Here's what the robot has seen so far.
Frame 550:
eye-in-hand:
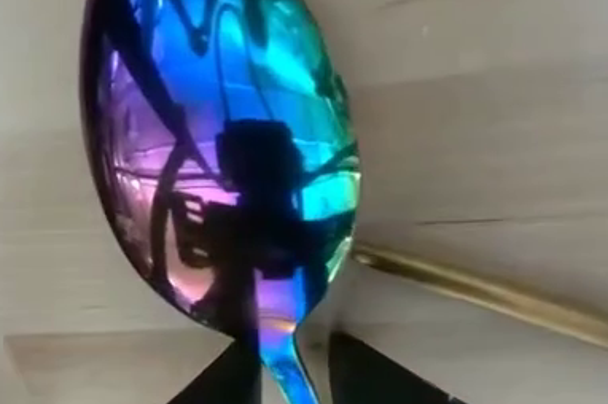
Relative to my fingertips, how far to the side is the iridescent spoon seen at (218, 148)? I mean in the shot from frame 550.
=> 0.6 in left
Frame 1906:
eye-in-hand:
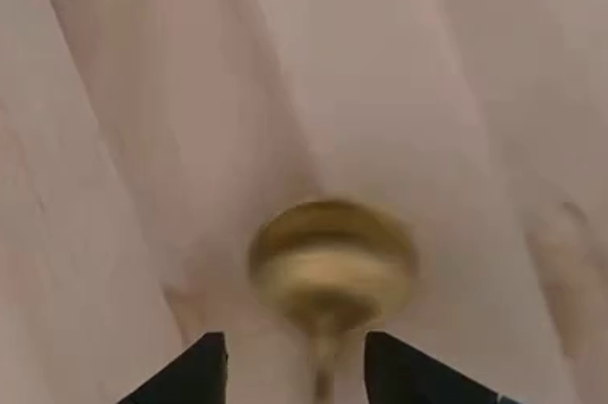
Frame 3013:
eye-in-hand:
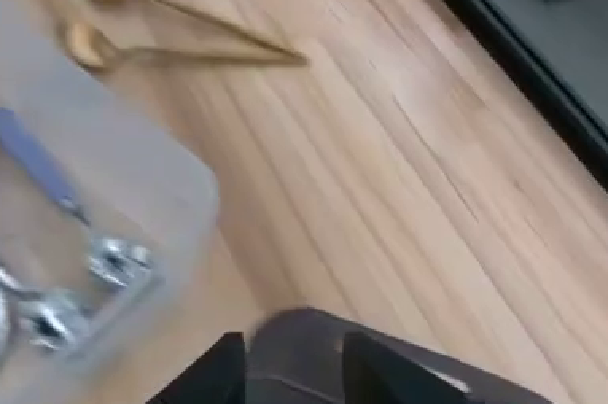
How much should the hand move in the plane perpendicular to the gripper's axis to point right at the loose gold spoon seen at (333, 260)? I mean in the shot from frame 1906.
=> 0.3 in right and 0.5 in up
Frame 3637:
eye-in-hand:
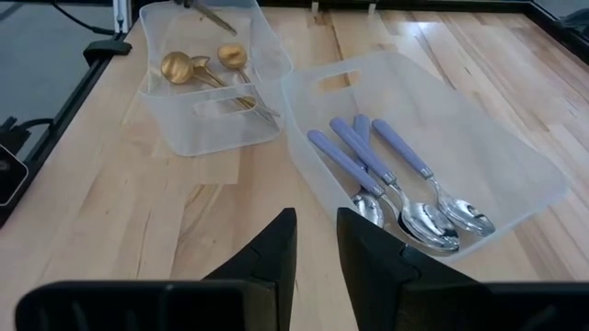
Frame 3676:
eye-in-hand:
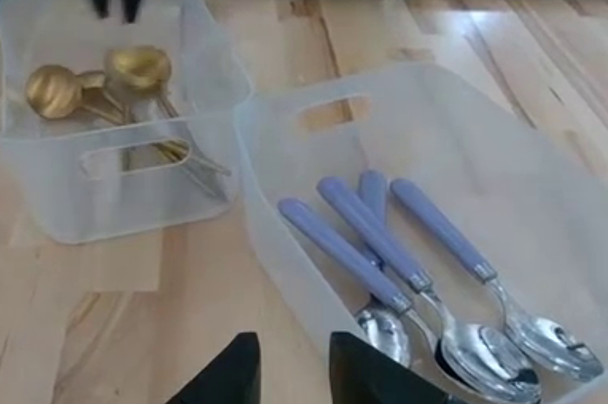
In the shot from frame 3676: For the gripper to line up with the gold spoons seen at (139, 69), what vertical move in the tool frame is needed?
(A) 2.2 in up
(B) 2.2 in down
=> (A)
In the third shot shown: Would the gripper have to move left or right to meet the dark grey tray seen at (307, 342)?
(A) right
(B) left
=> (A)
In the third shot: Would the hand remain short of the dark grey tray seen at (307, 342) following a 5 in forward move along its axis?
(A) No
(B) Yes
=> (B)
